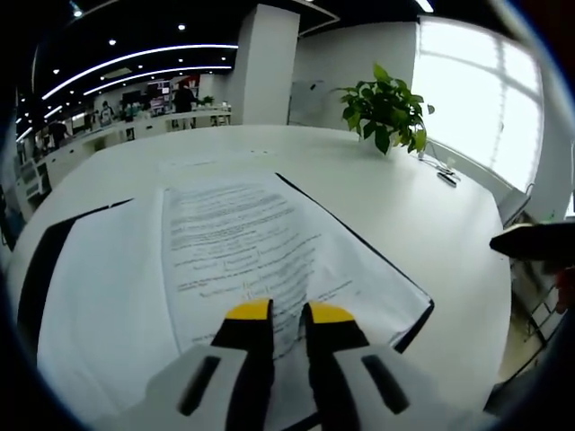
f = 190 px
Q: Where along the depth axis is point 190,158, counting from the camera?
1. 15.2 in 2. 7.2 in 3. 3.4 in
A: 1. 15.2 in
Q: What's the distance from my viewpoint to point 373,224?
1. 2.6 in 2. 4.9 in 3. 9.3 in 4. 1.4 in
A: 3. 9.3 in
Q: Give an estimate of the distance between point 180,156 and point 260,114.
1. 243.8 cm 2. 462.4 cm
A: 1. 243.8 cm
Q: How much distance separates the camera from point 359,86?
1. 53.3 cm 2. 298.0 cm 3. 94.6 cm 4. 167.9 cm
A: 1. 53.3 cm
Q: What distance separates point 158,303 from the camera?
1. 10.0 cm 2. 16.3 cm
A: 1. 10.0 cm
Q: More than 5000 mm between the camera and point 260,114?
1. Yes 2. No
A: 2. No
